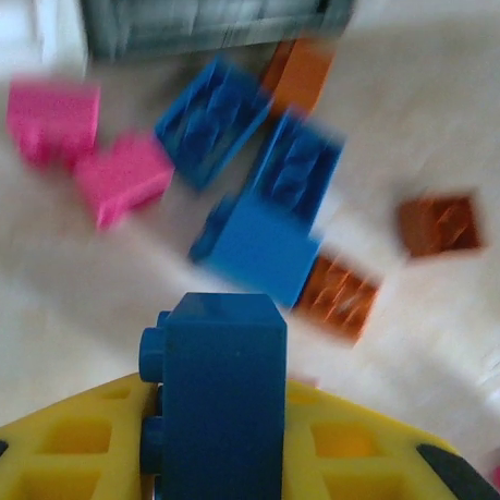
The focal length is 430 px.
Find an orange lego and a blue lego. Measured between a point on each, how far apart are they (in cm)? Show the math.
Orange lego: pixel (436, 224), depth ≈ 20.3 cm
Blue lego: pixel (218, 350), depth ≈ 6.6 cm
Gap in the image plane ≈ 11.0 cm
Depth gap = 20.3 − 6.6 = 13.7 cm
Distance = √(gap in the image plane² + depth gap²) = √(11.0² + 13.7²) = 17.6 cm
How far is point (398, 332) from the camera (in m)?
0.211
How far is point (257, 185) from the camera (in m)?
0.183
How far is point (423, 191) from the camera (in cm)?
22.9
